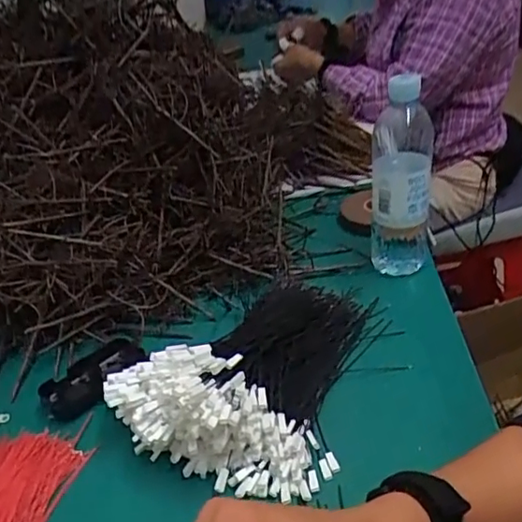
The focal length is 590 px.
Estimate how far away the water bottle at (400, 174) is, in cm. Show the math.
Edges: (407, 72), (393, 276)
Real size: about 23.1 cm
Size in pixels = sqrt((407 - 393)^2 + (276 - 72)^2) = 204 px
Distance = focal length * real size / size in pixels = 590 * 23.1 / 204 = 66.8 cm
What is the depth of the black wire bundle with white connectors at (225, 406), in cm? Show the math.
Edges: (106, 375), (343, 374)
Real size: about 22.9 cm
Size in pixels = sqrt((343 - 106)^2 + (375 - 374)^2) = 237 px
Distance = focal length * real size / size in pixels = 590 * 22.9 / 237 = 57.0 cm
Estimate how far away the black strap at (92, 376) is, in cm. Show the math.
Edges: (46, 410), (143, 348)
Real size: about 12.1 cm
Size in pixels = sqrt((143 - 46)^2 + (410 - 348)^2) = 115 px
Distance = focal length * real size / size in pixels = 590 * 12.1 / 115 = 62.1 cm
